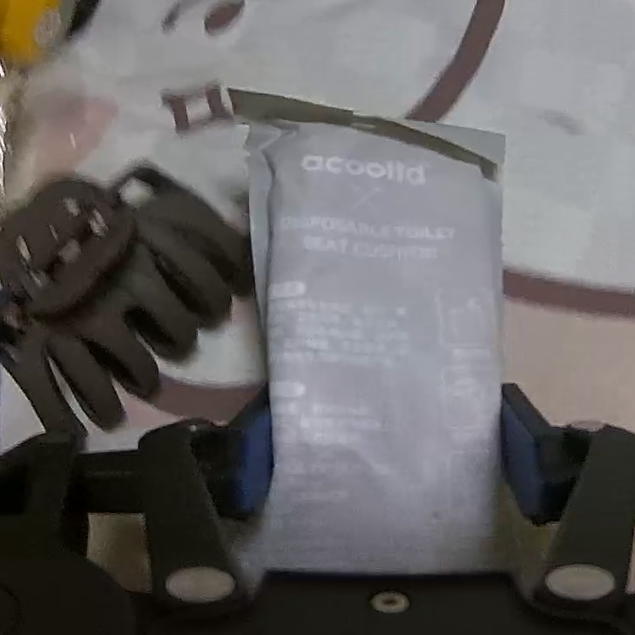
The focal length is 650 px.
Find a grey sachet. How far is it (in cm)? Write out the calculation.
Location: (381, 314)
Edges: (260, 332), (503, 332)
Size in pixels = 503 - 260 = 243 px
Real size ≈ 4.9 cm
Distance from the camera = focal length · real size / size in pixels = 650 · 4.9 / 243 = 13.1 cm
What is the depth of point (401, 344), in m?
0.126
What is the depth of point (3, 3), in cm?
23.7
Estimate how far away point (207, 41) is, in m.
0.263
